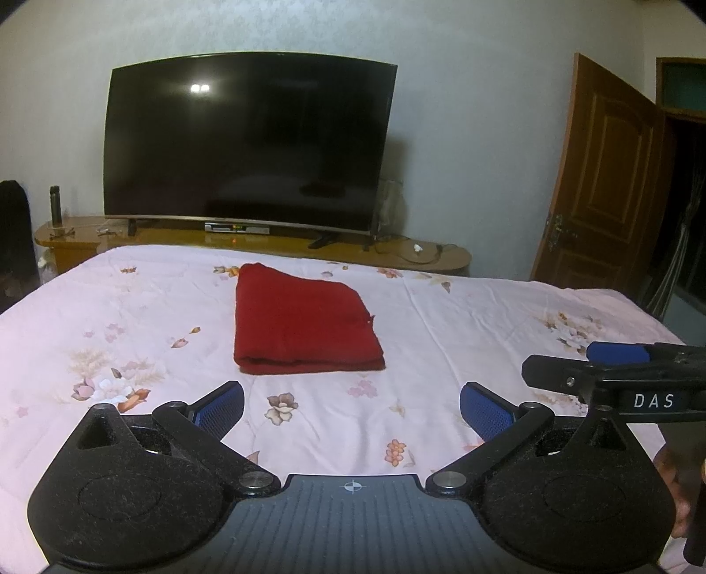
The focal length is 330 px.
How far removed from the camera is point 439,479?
6.2 cm

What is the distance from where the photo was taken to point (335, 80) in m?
1.007

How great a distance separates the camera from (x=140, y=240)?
44.33 inches

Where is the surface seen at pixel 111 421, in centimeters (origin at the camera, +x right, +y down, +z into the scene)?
(-6.7, 3.2, 7.1)

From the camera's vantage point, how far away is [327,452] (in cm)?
36.6

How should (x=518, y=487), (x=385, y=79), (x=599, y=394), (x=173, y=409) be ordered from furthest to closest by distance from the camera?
(x=385, y=79), (x=599, y=394), (x=173, y=409), (x=518, y=487)

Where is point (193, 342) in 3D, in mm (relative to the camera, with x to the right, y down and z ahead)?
(-247, 58, 483)

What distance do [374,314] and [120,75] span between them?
4.649ft

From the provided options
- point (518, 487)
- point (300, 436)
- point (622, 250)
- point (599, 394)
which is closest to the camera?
point (518, 487)

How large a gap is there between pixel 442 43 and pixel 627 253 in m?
1.609

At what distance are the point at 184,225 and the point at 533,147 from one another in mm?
1727

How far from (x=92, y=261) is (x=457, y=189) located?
1521 mm

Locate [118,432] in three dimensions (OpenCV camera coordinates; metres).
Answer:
(-0.061, 0.033, 0.066)

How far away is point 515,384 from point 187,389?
1.705 feet

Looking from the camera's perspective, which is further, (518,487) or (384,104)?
(384,104)

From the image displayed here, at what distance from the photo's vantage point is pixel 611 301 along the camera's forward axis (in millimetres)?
915

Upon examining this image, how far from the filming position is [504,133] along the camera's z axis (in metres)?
1.344

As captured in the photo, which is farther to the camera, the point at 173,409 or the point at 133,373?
the point at 133,373

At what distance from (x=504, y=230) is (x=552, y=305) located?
86.3 centimetres

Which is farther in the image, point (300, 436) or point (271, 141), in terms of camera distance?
point (271, 141)

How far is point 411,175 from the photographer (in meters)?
1.447

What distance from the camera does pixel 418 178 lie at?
57.25 inches

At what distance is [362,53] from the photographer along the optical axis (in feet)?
3.805
